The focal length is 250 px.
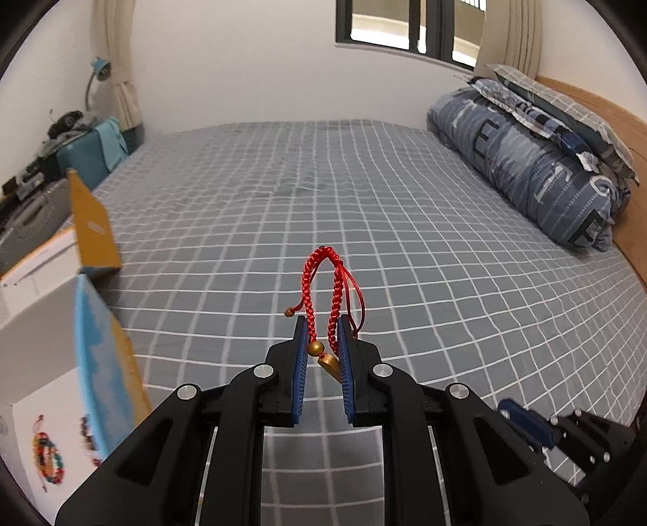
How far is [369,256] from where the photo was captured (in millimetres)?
390

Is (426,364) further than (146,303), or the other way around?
(146,303)

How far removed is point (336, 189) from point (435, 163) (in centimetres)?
44.9

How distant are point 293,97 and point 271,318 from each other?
1.004m

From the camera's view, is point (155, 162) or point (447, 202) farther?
point (155, 162)

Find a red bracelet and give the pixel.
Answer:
(324,291)

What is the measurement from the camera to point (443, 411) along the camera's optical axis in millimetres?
62

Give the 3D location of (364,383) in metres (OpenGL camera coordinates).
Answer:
(0.014, -0.038, -0.074)

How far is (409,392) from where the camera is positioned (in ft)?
0.216

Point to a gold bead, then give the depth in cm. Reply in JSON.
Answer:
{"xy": [315, 346], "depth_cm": 11.2}

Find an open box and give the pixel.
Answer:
[95, 230]

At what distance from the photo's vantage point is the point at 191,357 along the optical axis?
239mm

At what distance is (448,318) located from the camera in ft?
0.959

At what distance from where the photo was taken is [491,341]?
0.261 meters

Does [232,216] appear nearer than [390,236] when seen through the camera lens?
No

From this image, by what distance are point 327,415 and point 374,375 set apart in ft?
0.551

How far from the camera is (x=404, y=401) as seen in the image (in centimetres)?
6.3

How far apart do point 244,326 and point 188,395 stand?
22.6cm

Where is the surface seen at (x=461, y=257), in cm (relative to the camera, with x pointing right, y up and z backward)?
(24.8, 1.6, -39.5)

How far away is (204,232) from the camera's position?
436 mm

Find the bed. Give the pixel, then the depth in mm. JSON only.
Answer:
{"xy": [363, 194], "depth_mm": 579}

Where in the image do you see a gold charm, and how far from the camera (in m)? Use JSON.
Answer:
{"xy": [330, 364], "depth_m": 0.111}

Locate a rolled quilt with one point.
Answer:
[525,162]
